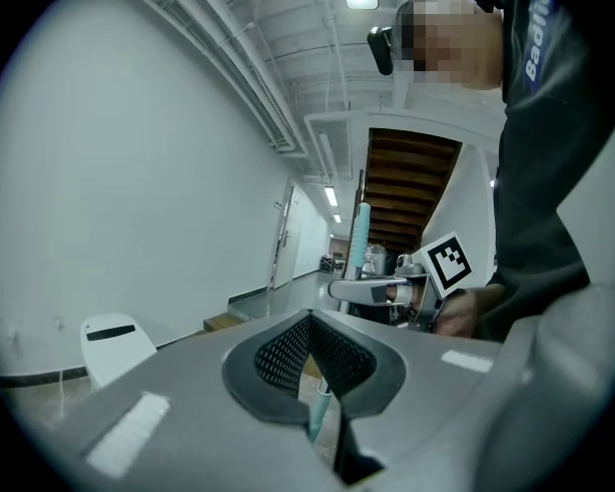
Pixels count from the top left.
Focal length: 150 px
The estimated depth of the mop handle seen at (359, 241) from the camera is 0.7 ft.
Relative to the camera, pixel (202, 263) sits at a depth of 4.1 ft.
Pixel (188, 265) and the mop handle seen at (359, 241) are 4.7 ft apart.
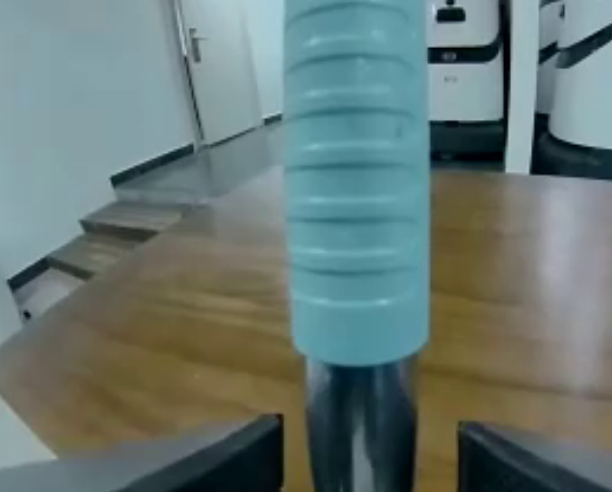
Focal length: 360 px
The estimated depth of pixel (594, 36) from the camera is 3.3 ft.
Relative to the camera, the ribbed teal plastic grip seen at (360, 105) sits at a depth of 0.2 ft.
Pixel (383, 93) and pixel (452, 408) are 0.6 ft apart.
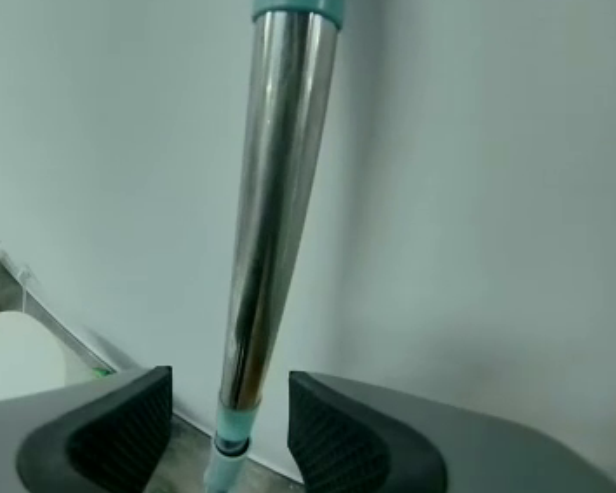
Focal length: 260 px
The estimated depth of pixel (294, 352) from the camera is 0.7 ft.
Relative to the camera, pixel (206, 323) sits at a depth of 0.8 ft.
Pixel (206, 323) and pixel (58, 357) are 1.0 ft apart.
